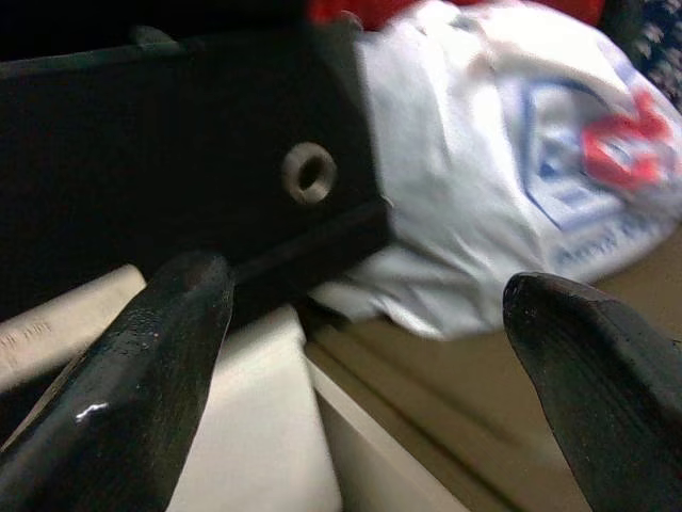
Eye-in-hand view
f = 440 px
Prompt: how far away is the spot at 501,73 from the camera in this shot
[centimeters]
Response: 25.5 centimeters.

Prompt: What's the spatial distance between the spot at 610,284 and the spot at 587,451 in centimeters?
Response: 27.9 centimeters.

Prompt: What depth would a depth sensor at the camera report for the spot at 587,451 in centimeters?
Response: 7.1 centimeters.

Prompt: Checking: how far is the spot at 173,345 from my camera right now in centimeters?
Response: 6.5 centimeters.

